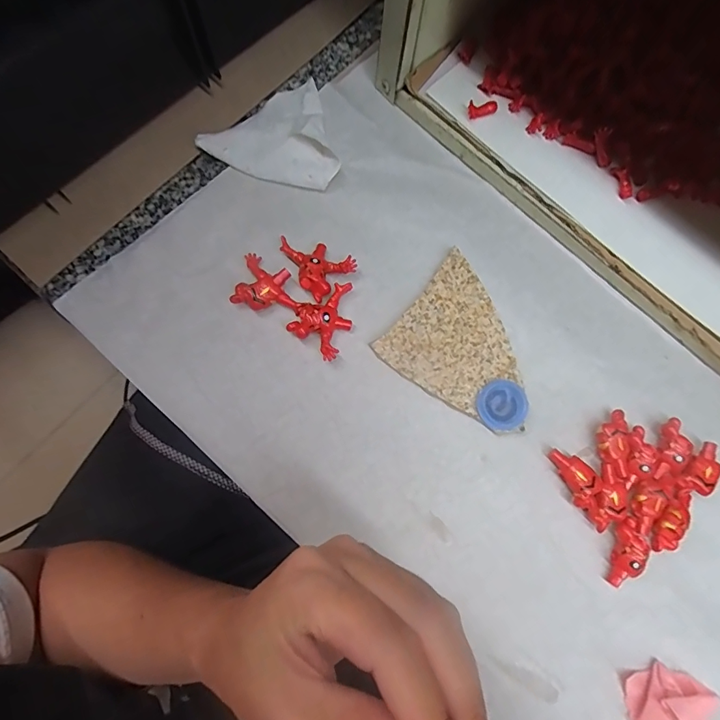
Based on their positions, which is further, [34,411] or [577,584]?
[34,411]

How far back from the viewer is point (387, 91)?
0.965ft

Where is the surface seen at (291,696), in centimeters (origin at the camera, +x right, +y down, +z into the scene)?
(-2.2, 10.7, 13.6)

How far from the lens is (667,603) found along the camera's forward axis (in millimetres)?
244

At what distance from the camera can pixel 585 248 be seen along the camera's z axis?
27.5cm

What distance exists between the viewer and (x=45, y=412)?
40.94 inches

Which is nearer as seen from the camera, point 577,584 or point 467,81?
point 577,584

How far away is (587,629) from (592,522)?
58 mm

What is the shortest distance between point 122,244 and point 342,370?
160 mm

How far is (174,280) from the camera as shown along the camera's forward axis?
0.267 metres

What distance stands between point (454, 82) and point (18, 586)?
16.07 inches

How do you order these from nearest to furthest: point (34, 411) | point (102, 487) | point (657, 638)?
point (657, 638), point (102, 487), point (34, 411)

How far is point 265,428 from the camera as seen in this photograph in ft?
0.835

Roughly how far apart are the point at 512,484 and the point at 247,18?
327 mm

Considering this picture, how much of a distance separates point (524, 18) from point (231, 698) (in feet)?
1.314

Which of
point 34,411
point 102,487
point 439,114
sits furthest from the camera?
point 34,411

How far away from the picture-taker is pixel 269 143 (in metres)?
0.280

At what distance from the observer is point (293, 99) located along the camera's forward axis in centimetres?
28.9

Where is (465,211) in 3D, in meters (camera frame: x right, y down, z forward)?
(0.072, -0.101, 0.293)

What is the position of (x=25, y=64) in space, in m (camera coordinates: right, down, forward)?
(-0.176, -0.155, 0.225)

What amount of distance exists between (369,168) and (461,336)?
0.422 ft

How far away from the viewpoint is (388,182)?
289 millimetres

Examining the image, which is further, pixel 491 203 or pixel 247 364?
pixel 491 203
